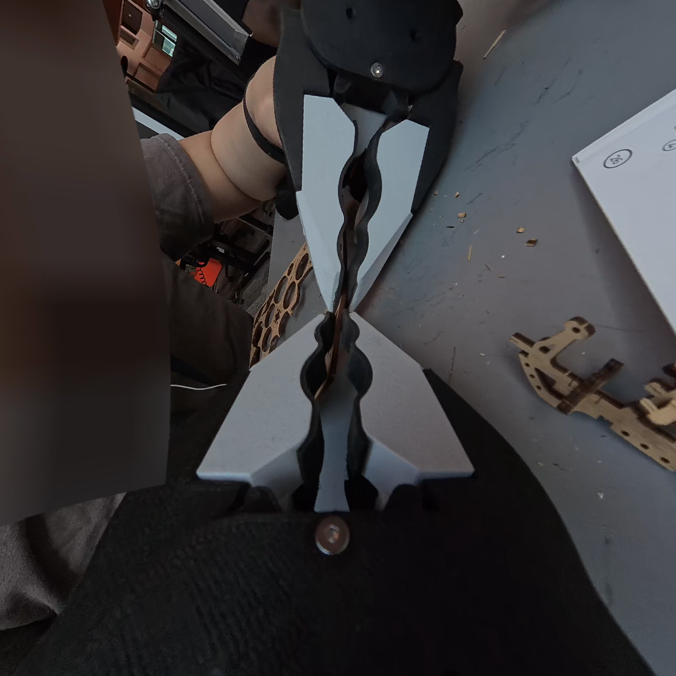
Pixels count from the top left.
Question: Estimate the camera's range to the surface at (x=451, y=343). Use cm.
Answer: Around 12.6 cm.

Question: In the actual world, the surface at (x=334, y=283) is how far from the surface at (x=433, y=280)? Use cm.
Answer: Around 5.1 cm.

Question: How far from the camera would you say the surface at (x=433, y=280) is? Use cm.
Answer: Around 14.2 cm.

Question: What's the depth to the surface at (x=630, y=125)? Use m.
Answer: Around 0.092 m.

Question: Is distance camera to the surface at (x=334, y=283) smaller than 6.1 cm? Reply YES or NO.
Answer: NO.

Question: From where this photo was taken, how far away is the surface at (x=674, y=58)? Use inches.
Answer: Around 3.5 in.

